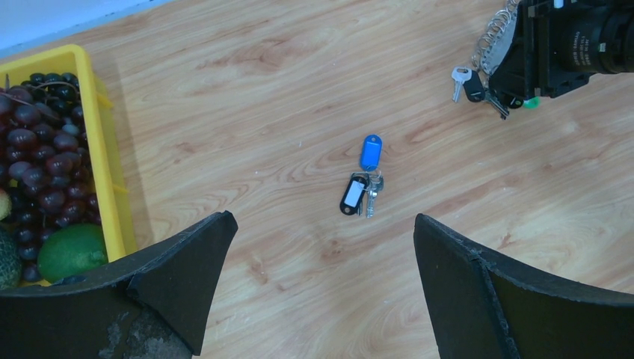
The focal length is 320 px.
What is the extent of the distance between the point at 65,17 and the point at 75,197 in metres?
0.314

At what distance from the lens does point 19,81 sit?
390 millimetres

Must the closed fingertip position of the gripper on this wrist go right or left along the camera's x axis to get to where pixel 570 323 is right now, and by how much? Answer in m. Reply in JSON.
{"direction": "right", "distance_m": 0.045}

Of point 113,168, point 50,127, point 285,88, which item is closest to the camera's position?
point 50,127

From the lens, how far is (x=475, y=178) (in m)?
0.389

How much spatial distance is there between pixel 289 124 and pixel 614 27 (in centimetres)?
32.4

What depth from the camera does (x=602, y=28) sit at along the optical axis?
26.8 centimetres

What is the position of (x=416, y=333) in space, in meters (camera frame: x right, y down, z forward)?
(0.099, 0.161, 0.341)

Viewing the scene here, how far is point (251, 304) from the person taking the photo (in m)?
0.354

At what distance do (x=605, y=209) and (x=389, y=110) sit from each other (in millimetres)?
279

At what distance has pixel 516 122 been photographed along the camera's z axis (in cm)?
40.9

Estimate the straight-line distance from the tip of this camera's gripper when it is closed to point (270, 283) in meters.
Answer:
0.238

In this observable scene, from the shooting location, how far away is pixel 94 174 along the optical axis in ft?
1.098

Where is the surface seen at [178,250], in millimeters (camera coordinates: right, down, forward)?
(-44, 21, 98)

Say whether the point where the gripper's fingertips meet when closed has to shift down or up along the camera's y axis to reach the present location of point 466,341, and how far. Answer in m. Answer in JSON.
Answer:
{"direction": "down", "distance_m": 0.030}

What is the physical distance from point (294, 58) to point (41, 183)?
0.320m

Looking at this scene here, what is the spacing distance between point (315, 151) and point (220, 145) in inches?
4.80

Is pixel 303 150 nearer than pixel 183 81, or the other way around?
pixel 303 150

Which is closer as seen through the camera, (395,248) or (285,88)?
(395,248)

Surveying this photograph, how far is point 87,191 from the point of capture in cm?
35.0

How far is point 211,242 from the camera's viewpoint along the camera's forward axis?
0.417ft

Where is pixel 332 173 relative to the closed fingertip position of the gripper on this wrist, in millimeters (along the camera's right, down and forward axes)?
(13, -28, 246)

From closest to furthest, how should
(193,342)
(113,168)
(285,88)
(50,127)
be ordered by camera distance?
(193,342) < (50,127) < (113,168) < (285,88)

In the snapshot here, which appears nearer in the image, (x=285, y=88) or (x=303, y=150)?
(x=303, y=150)

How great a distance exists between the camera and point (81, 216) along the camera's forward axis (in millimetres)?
342

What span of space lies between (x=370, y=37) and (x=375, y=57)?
0.117ft

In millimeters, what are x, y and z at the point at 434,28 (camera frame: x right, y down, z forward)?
(157, -217, 454)
